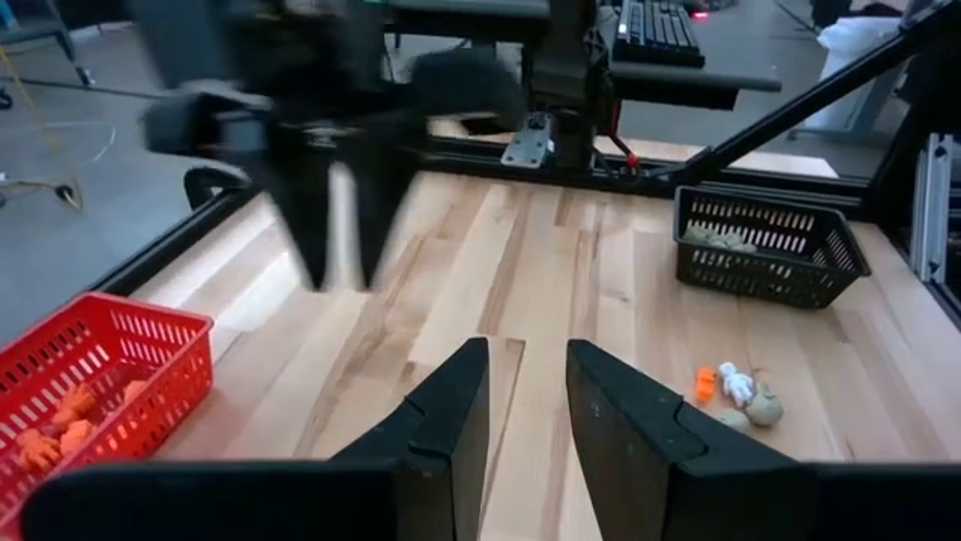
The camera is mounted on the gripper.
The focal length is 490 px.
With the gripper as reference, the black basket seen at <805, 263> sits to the right.
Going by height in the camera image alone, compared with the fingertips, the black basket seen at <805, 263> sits higher.
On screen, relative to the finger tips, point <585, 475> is lower.
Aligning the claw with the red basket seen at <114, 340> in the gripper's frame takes 287 mm to the left and 113 mm down.
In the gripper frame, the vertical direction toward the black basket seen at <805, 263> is down.
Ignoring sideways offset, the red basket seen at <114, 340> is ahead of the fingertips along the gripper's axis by 223 mm.
